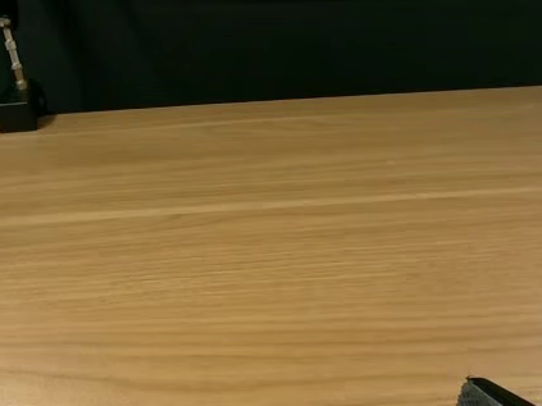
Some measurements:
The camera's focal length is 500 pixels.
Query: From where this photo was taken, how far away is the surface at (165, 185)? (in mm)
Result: That's 448 mm.
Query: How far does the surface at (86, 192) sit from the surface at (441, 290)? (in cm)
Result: Looks like 30.3 cm.
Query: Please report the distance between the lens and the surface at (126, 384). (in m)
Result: Around 0.264 m.
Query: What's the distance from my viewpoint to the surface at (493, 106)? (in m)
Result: Looks like 0.593 m.
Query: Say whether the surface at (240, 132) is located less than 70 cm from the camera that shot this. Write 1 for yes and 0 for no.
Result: 1
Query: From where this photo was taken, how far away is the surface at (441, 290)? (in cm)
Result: Depth: 33.5 cm.
